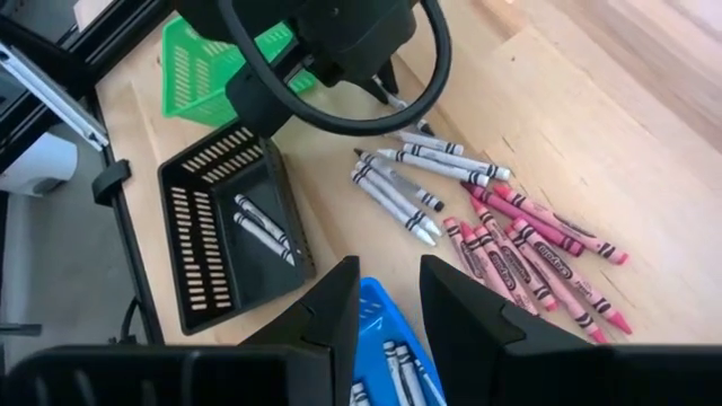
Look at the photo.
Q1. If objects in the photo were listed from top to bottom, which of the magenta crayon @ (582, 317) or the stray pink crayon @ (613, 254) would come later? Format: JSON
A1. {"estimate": "the magenta crayon"}

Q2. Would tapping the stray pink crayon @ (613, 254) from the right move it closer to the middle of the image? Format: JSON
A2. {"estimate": "yes"}

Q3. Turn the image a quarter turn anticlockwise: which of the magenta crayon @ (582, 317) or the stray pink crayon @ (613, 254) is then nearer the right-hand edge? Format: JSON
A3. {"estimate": "the magenta crayon"}

